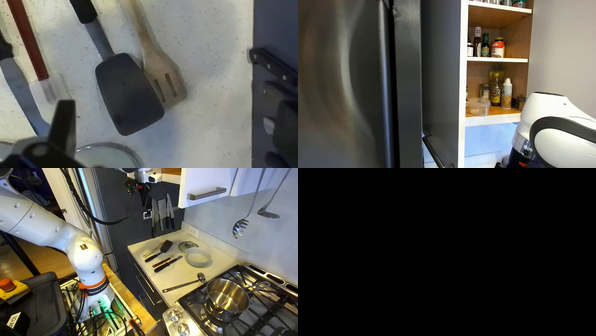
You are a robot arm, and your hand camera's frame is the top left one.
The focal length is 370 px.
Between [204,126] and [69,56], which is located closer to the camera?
[69,56]

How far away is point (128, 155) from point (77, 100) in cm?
13.4

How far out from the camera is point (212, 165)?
0.71 meters

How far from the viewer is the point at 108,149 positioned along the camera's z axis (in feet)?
1.98

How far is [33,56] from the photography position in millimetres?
509

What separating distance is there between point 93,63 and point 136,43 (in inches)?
2.82

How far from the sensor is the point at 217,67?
62.3 cm

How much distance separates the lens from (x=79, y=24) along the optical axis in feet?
1.71

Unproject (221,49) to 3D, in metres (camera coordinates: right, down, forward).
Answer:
(0.115, -0.056, 0.612)

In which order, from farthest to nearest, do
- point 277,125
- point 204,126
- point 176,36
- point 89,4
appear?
point 204,126, point 176,36, point 89,4, point 277,125

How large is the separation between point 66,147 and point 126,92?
1.390 ft

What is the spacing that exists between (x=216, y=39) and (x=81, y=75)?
22.1 cm

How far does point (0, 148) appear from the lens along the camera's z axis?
21.65 inches

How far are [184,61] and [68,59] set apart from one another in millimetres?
186

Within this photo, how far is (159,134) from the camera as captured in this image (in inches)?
25.27

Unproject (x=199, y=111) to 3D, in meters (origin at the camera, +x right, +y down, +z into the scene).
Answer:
(0.084, 0.046, 0.648)

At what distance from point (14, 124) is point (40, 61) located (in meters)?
0.11

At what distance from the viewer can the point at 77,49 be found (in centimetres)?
53.3

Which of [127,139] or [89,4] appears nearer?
[89,4]

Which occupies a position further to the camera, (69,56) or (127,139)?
(127,139)

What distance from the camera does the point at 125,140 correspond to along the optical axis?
62.3 cm

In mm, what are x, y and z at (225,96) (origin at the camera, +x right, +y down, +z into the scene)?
(129, 21, 652)

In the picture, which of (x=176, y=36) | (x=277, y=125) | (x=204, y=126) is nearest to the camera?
(x=277, y=125)
